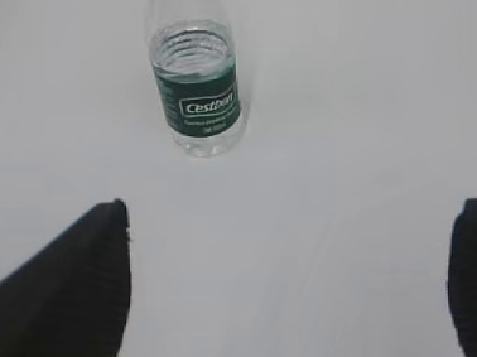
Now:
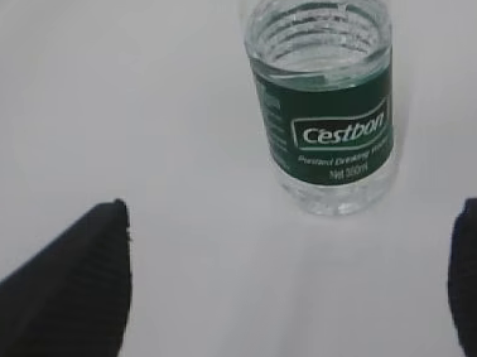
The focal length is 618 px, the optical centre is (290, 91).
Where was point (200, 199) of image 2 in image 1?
[121, 153]
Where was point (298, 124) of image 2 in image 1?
[183, 102]
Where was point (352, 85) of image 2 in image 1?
[214, 78]
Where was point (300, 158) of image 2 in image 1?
[185, 122]
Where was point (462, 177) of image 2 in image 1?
[283, 127]
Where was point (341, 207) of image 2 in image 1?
[213, 150]
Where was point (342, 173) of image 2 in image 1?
[210, 129]
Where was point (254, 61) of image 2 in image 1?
[155, 67]
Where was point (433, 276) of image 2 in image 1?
[265, 183]
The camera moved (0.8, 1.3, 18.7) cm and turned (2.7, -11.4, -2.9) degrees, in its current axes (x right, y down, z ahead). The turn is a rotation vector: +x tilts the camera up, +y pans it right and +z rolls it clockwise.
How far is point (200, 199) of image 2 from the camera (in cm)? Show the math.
Match in image 1: (121, 153)
Lens distortion: small
Corrected for the turn = (121, 153) rotated by (-2.7, 11.4, 2.9) degrees = (244, 175)
Parallax in x = 244 - 200 = 44 px
Pixels from centre = 244 - 290 = -46 px
Depth = (focal length * move right - pixels from centre * move ahead) / parallax = (618 * 0.8 - (-46) * 18.7) / 44 = (494.4 - (-860.2)) / 44 = 1354.6 / 44 = 30.8 cm
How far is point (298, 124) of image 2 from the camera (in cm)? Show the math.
Match in image 1: (183, 102)
Lens distortion: small
Corrected for the turn = (183, 102) rotated by (-2.7, 11.4, 2.9) degrees = (306, 129)
Parallax in x = 306 - 298 = 8 px, too small to triangulate
Depth ~ 24.5 cm
